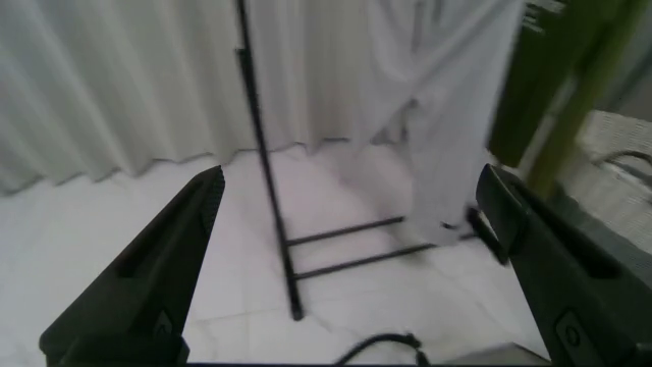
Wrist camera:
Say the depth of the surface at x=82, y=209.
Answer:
about 139 centimetres
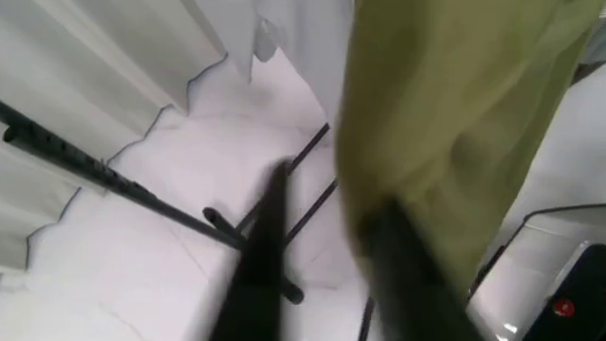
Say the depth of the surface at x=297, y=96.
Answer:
about 130 centimetres
